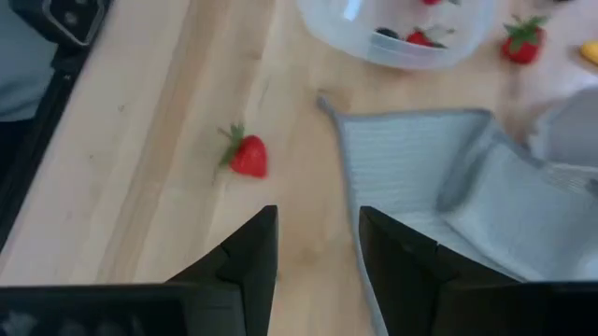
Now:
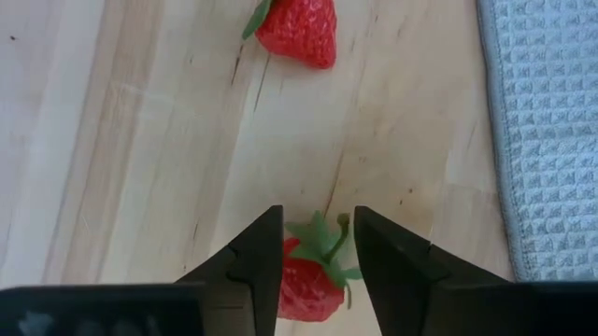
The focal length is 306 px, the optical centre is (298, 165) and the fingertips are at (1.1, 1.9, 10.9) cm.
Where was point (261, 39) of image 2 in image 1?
[229, 164]
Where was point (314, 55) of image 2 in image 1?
[256, 173]
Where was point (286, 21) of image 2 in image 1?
[242, 158]
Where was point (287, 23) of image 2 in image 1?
[243, 159]
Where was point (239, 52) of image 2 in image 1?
[217, 169]
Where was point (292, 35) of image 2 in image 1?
[245, 165]
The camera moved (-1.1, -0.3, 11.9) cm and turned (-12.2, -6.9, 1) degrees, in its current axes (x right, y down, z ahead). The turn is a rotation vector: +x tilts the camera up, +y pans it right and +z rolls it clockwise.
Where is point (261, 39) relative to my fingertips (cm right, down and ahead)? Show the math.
Same point in image 1: (229, 164)
Lens distortion: small
Corrected for the turn = (229, 164) rotated by (12.2, 6.9, -1) degrees = (265, 99)
Shift in y = 99 - 39 = 60 px
Pixels from centre = 99 - 165 = -66 px
Depth = (focal length · move down - pixels from centre · move ahead) / shift = (306 · (-0.3) - (-66) · 11.9) / 60 = (-91.8 - (-785.4)) / 60 = 693.6 / 60 = 11.6 cm
Right of the camera = (x - centre x) · depth / focal length = (261 - 298) · 11.6 / 306 = -1.4 cm
Down from the camera = (y - centre y) · depth / focal length = (39 - 165) · 11.6 / 306 = -4.8 cm
From the fingertips = (right, down, depth) - fingertips = (-1.4, -4.8, 11.6) - (1.1, 1.9, 10.9) = (-2.5, -6.7, 0.7) cm
Between the fingers? no
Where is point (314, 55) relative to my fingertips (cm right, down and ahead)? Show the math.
Same point in image 1: (256, 173)
Lens distortion: small
Corrected for the turn = (256, 173) rotated by (12.2, 6.9, -1) degrees = (292, 108)
Shift in y = 108 - 55 = 53 px
Pixels from centre = 108 - 165 = -57 px
Depth = (focal length · move down - pixels from centre · move ahead) / shift = (306 · (-0.3) - (-57) · 11.9) / 53 = (-91.8 - (-678.3)) / 53 = 586.5 / 53 = 11.1 cm
Right of the camera = (x - centre x) · depth / focal length = (314 - 298) · 11.1 / 306 = 0.6 cm
Down from the camera = (y - centre y) · depth / focal length = (55 - 165) · 11.1 / 306 = -4.0 cm
From the fingertips = (right, down, depth) - fingertips = (0.6, -4.0, 11.1) - (1.1, 1.9, 10.9) = (-0.5, -5.9, 0.2) cm
Between the fingers? no
